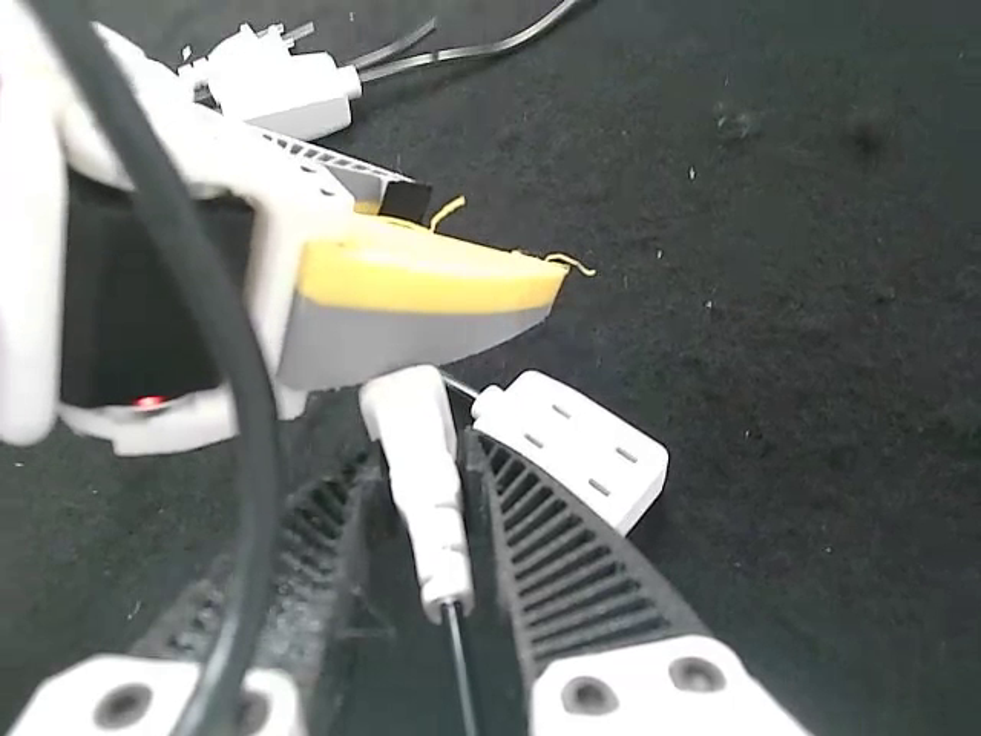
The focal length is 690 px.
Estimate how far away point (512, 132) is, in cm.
28.8
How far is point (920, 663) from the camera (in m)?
0.164
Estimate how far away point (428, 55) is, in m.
0.319
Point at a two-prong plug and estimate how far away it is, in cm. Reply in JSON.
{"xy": [426, 508], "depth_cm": 11.3}
